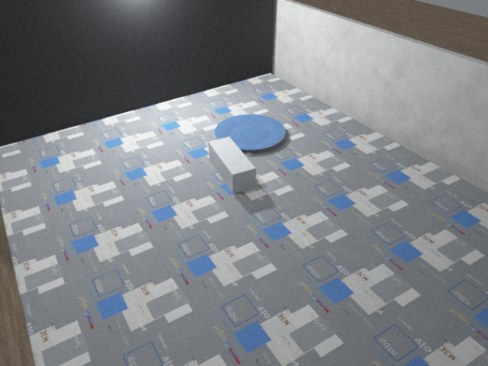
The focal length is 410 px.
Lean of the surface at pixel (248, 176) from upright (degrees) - 0 deg
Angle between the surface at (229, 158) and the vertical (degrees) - 90 deg
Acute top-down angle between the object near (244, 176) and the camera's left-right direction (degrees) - 66 deg
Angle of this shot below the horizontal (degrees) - 37 deg
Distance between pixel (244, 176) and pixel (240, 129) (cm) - 31.0 cm
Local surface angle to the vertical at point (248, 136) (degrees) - 90 deg
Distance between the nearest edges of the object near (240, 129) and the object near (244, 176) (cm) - 1.4 cm
